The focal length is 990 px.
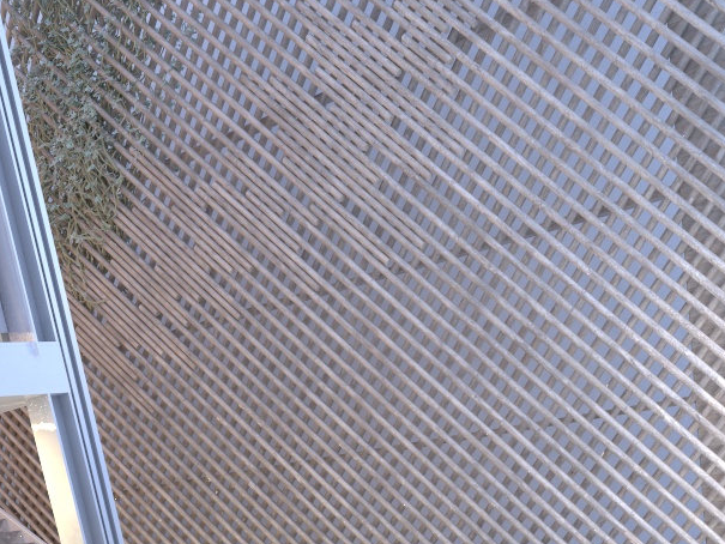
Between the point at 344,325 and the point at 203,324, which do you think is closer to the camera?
the point at 344,325

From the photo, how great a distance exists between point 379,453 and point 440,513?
0.45m

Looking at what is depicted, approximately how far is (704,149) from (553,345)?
0.89m

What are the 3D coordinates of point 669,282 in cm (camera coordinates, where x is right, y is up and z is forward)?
(120, -2, 417)

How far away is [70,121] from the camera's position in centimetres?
620

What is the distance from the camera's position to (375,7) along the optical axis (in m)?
5.13

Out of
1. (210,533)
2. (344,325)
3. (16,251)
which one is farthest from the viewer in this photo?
(210,533)

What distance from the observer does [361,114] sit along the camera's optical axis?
16.7 feet

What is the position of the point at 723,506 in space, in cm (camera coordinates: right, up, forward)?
(147, -86, 400)

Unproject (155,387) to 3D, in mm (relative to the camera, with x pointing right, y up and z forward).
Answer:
(-1155, -602, 5861)

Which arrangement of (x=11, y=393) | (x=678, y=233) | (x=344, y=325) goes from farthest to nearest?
(x=344, y=325) > (x=678, y=233) > (x=11, y=393)

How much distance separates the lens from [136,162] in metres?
5.92

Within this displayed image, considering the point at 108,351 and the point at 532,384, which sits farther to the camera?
the point at 108,351

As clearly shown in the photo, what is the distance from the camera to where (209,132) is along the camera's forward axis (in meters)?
5.70

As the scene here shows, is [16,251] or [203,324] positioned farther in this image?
[203,324]

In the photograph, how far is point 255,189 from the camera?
5435 mm

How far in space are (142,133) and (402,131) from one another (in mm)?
1448

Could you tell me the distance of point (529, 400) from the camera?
4.49 metres

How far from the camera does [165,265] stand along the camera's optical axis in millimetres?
5801

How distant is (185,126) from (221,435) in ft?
4.76

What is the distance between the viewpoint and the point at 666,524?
4.07 metres

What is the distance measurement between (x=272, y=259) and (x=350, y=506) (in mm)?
1224

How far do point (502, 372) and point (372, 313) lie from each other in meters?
0.78
